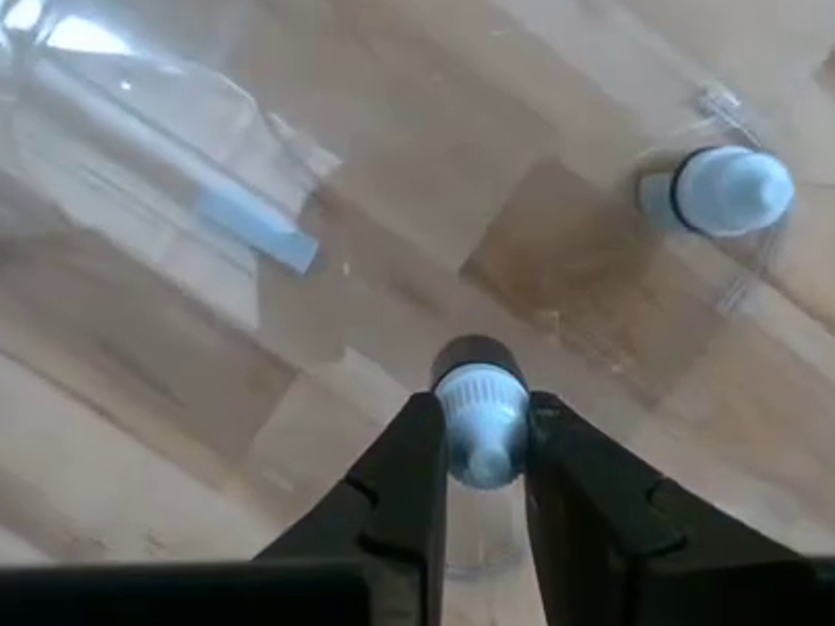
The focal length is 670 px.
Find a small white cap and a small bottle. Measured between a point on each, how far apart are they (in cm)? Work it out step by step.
Small white cap: pixel (480, 389), depth ≈ 10.8 cm
Small bottle: pixel (724, 197), depth ≈ 13.3 cm
Gap in the image plane ≈ 6.2 cm
Depth gap = 13.3 - 10.8 = 2.5 cm
Total distance = √(gap in the image plane² + depth gap²) = √(6.2² + 2.5²) = 6.7 cm
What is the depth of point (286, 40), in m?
0.166
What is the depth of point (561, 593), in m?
0.083
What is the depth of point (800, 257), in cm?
17.5
